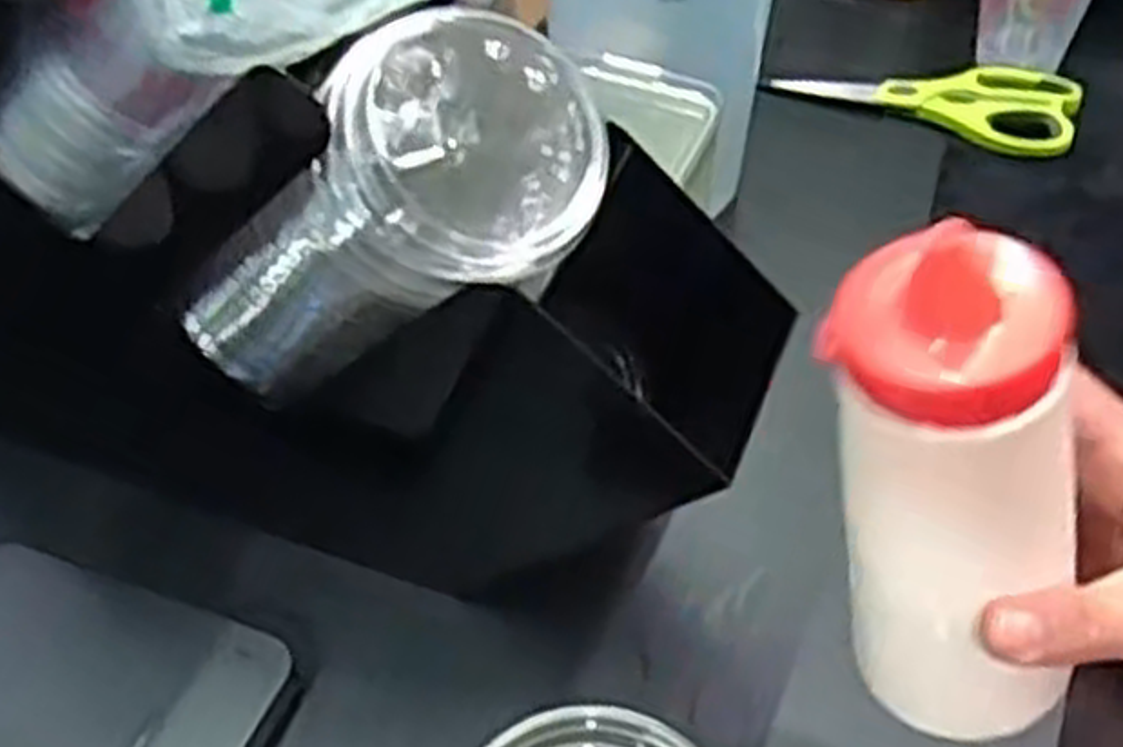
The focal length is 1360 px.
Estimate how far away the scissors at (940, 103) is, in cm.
91.7
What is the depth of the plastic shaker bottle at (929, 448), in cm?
40.0
